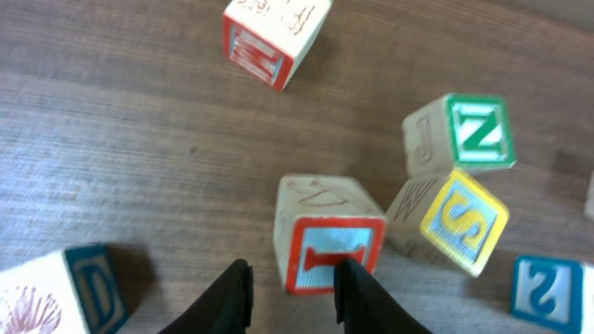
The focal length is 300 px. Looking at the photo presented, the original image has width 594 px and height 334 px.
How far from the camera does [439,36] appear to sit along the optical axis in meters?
0.170

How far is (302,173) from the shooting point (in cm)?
13.6

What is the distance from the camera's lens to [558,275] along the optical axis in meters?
0.127

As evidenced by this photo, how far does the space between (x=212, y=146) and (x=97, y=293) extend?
66mm

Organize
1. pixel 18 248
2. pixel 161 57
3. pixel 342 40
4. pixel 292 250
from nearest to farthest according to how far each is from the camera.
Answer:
pixel 292 250, pixel 18 248, pixel 161 57, pixel 342 40

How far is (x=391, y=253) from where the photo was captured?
0.452ft

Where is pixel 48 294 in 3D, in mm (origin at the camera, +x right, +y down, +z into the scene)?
(-68, 34, 81)

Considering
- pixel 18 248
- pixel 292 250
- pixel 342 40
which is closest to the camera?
pixel 292 250

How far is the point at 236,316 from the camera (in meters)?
0.078

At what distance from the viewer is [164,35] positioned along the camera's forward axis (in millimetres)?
133

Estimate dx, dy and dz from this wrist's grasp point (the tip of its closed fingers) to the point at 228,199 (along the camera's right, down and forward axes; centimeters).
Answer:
(-2.8, -2.0, 3.1)

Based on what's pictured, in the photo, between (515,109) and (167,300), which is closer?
(167,300)

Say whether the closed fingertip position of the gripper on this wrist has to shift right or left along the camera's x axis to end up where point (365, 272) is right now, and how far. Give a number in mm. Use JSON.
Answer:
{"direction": "right", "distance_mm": 19}

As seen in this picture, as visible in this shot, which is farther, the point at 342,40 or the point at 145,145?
the point at 342,40

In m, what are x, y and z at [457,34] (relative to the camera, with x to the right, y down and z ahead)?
(0.093, -0.077, 0.173)

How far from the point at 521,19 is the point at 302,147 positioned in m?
0.168

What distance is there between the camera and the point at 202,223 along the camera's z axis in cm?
12.2

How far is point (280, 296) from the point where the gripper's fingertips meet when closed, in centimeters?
3.5

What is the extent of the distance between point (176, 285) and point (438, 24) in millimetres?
189

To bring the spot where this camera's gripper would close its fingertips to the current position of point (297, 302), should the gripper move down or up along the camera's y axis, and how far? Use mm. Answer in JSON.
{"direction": "down", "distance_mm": 22}

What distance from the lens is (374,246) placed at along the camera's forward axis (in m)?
0.090

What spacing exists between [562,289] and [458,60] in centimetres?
12.2

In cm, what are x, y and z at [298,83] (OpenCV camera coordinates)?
(0.0, -4.0, 14.3)

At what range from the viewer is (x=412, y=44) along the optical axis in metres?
0.164

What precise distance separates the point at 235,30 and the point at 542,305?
0.172 metres

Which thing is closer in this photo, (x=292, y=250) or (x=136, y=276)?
(x=292, y=250)

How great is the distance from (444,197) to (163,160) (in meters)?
0.111
